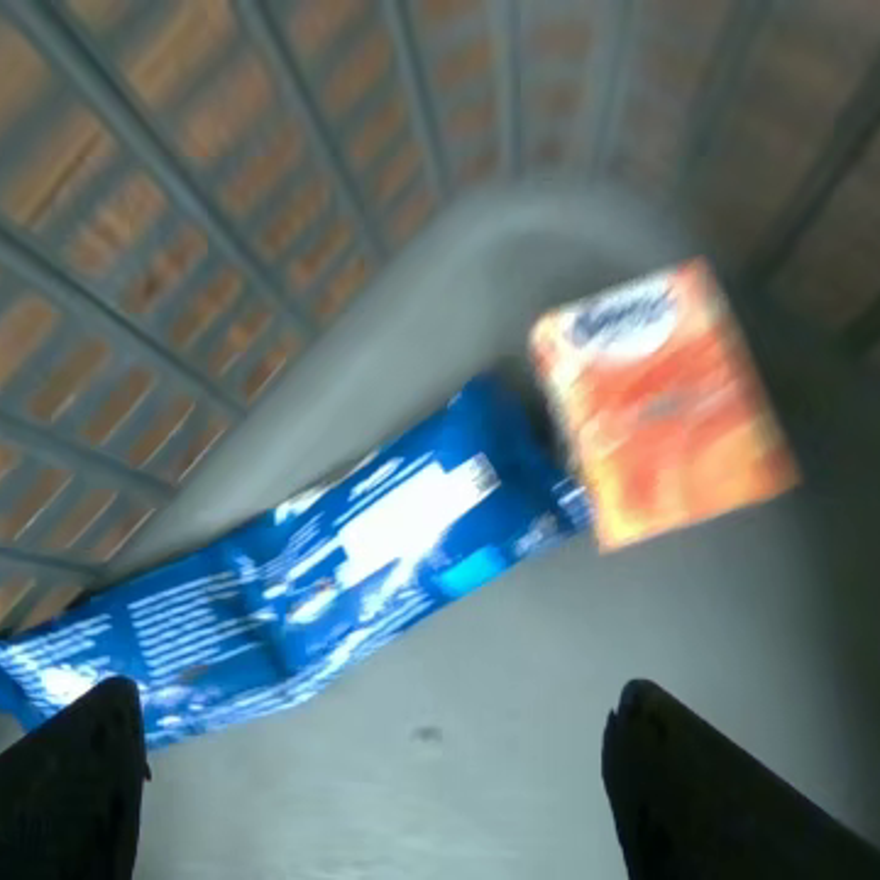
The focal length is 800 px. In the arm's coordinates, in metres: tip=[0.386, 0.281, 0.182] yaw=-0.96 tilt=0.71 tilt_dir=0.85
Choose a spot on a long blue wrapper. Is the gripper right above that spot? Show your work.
Long blue wrapper: pixel (294, 575)
Going straight down, the gripper lands at: (467, 663)
Error right in the image: about -0.053 m
Error up in the image: about 0.026 m
Image right, in the arm's axes = (cos(yaw), sin(yaw)) = (cos(-0.96), sin(-0.96)) = (0.574, -0.819)
Image up, in the arm's axes = (-sin(yaw), cos(yaw)) = (0.819, 0.574)
Move = error right * image right + error up * image up = -0.053 * (0.574, -0.819) + 0.026 * (0.819, 0.574) = (-0.009, 0.058) m
Target = tip + move = (0.386, 0.281) + (-0.009, 0.058) = (0.377, 0.339) m
Distance to move = sqrt((-0.009)^2 + 0.058^2) = 0.059 m
Lined up (within 0.02 m)? 0.059 >= 0.02, so no
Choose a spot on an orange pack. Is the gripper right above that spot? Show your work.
Orange pack: pixel (658, 404)
Going straight down, the gripper lands at: (467, 663)
Error right in the image: about 0.059 m
Error up in the image: about 0.074 m
Image right, in the arm's axes = (cos(yaw), sin(yaw)) = (cos(-0.96), sin(-0.96)) = (0.574, -0.819)
Image up, in the arm's axes = (-sin(yaw), cos(yaw)) = (0.819, 0.574)
Move = error right * image right + error up * image up = 0.059 * (0.574, -0.819) + 0.074 * (0.819, 0.574) = (0.094, -0.006) m
Target = tip + move = (0.386, 0.281) + (0.094, -0.006) = (0.480, 0.275) m
Distance to move = sqrt(0.094^2 + (-0.006)^2) = 0.094 m
Lined up (within 0.02 m)? 0.094 >= 0.02, so no
